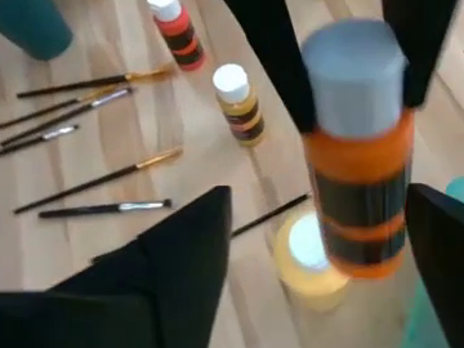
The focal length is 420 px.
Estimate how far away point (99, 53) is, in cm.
49.3
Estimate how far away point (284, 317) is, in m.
0.35
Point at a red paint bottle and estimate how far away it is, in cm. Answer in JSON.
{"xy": [172, 17], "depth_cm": 40.0}
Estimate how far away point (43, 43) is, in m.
0.47
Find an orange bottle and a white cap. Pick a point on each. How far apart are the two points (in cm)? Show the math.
Orange bottle: pixel (358, 146), depth ≈ 11.5 cm
White cap: pixel (352, 54), depth ≈ 10.5 cm
Gap across the image ≈ 2.3 cm
Depth gap = 11.5 - 10.5 = 1.0 cm
Total distance = √(gap across the image² + depth gap²) = √(2.3² + 1.0²) = 2.5 cm
